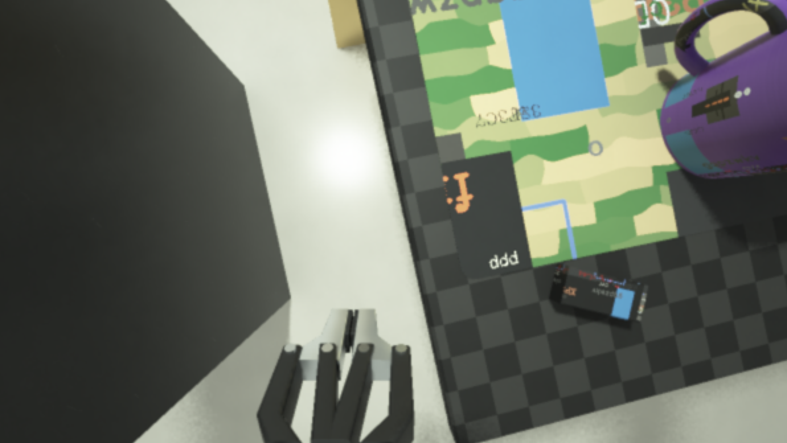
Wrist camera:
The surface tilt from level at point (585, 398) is 0°.
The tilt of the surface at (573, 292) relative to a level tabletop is 0°.
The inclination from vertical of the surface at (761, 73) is 1°.
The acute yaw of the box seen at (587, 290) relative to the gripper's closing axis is 14°.
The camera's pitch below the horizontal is 86°.
